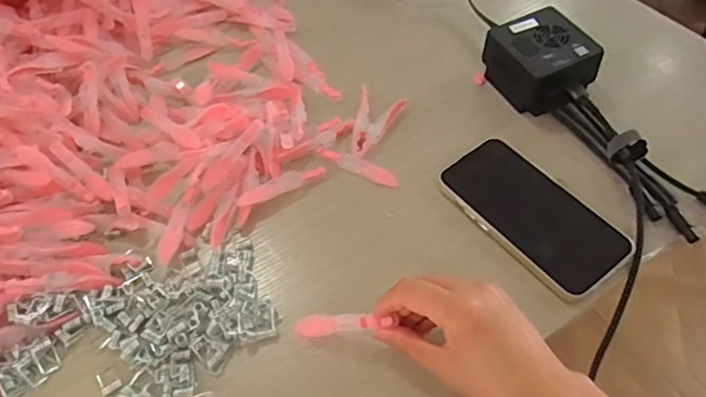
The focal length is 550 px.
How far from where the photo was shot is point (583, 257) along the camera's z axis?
401mm

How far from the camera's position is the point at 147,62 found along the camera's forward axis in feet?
1.855

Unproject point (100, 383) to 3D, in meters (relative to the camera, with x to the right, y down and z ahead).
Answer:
(-0.177, 0.129, 0.380)

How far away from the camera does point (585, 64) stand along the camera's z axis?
0.482m

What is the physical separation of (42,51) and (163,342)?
356 mm

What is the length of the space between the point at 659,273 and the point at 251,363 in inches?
43.69

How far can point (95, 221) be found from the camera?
0.443 m

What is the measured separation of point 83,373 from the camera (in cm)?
38.6

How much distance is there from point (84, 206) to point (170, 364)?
0.164m

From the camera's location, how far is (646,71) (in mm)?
608

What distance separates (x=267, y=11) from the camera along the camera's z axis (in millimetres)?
594

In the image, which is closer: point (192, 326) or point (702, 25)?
point (192, 326)

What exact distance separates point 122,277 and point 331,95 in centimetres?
25.0

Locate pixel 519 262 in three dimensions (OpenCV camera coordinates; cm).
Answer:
(12.4, 4.7, 41.0)

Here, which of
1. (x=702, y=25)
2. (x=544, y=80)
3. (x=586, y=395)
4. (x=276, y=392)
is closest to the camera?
(x=586, y=395)

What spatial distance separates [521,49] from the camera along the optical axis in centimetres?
47.9

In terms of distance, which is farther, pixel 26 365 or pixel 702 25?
pixel 702 25

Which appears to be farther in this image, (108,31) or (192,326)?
(108,31)

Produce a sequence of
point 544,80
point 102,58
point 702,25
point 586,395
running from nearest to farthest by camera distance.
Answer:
1. point 586,395
2. point 544,80
3. point 102,58
4. point 702,25

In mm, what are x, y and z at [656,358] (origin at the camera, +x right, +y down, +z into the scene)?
(621, 328, 1126)

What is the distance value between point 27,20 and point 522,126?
0.506 metres

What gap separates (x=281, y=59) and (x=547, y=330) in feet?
1.153

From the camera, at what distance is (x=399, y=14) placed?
0.613 m
